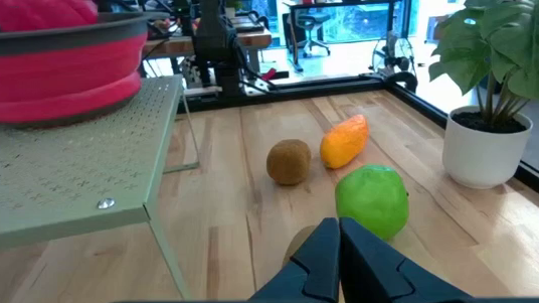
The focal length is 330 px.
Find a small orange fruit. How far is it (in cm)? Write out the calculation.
Pixel: (345, 139)
Edge pixels: (336, 126), (353, 157)
Size in the image = sqrt((353 - 336)^2 + (157 - 126)^2) = 35 px
Real size: about 5.1 cm
Depth = focal length * real size / size in the image = 330 * 5.1 / 35 = 48.1 cm
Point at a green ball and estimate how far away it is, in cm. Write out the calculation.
Pixel: (371, 195)
Edge pixels: (341, 180), (408, 214)
Size in the image = sqrt((408 - 341)^2 + (214 - 180)^2) = 75 px
Real size: about 7.3 cm
Depth = focal length * real size / size in the image = 330 * 7.3 / 75 = 32.1 cm
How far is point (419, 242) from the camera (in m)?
0.343
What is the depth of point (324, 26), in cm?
438.2
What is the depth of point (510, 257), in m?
0.320
